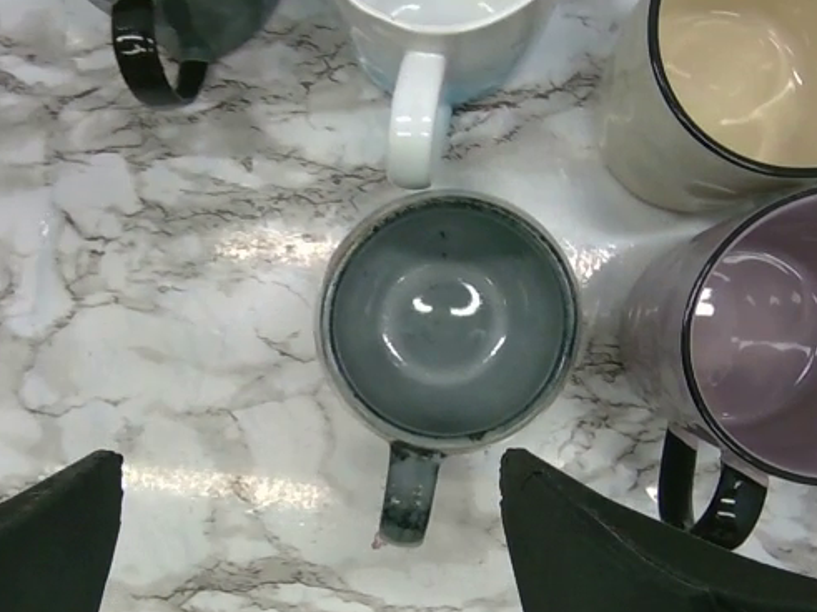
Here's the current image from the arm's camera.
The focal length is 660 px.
Q: Explaining to a person looking back at the camera: is the white mug near column 436, row 40 on their right or left relative to the purple mug near column 742, row 323?
A: right
Q: Would the purple mug near column 742, row 323 have to shift right in the image to move horizontally toward the white mug near column 436, row 40?
A: no
Q: Which side of the photo, bottom or top, should a crop start from so that the white mug near column 436, row 40 disappears before the purple mug near column 742, row 323?
A: top
